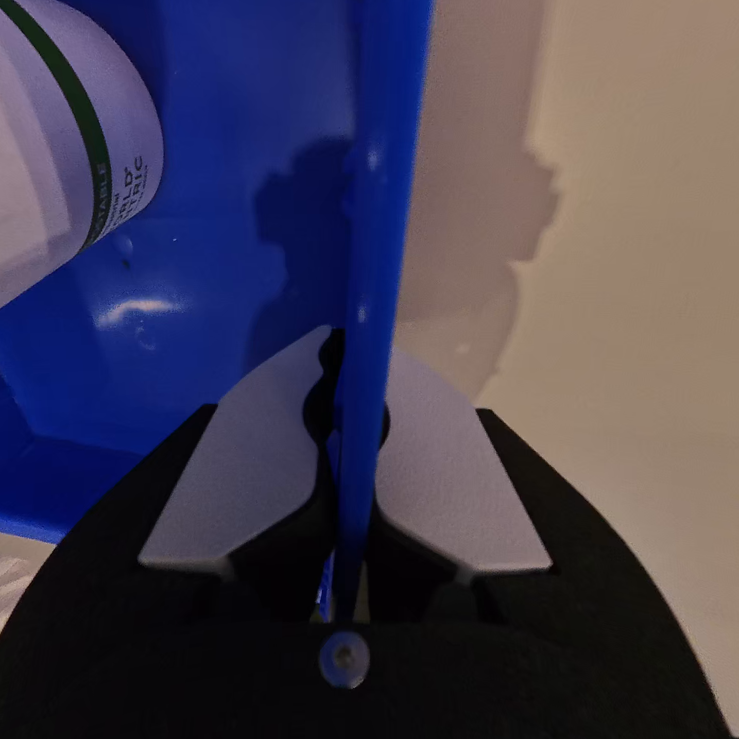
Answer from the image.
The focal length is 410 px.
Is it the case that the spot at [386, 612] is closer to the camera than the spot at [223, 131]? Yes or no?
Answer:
yes
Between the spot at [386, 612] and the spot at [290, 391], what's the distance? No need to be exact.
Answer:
5 cm
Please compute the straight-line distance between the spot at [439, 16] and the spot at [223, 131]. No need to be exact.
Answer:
7 cm
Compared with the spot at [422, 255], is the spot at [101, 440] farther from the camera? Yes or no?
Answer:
yes
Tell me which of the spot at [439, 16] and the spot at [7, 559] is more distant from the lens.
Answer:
the spot at [7, 559]
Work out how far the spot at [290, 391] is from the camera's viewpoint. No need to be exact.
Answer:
10 cm
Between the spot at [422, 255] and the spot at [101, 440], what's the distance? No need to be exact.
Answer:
20 cm
